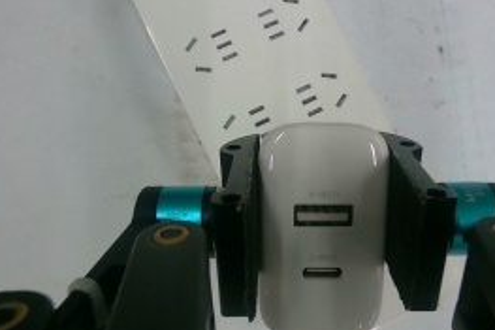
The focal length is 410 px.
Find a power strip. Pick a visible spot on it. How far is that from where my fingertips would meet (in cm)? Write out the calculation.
Where the fingertips would meet: pixel (316, 215), depth: about 11.2 cm
Power strip: pixel (266, 74), depth: about 19.8 cm
Ahead = object depth - fingertip depth = 19.8 - 11.2 = 8.6 cm
Right of the fingertips: about -1.7 cm
Down from the fingertips: about -6.3 cm
Distance = sqrt(ahead^2 + right^2 + down^2) = sqrt(8.6^2 + (-1.7)^2 + (-6.3)^2) = 10.8 cm
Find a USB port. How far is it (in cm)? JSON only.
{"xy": [313, 215], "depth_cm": 9.1}
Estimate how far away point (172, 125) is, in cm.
22.2
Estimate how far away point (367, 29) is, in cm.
23.5
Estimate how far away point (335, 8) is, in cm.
23.5
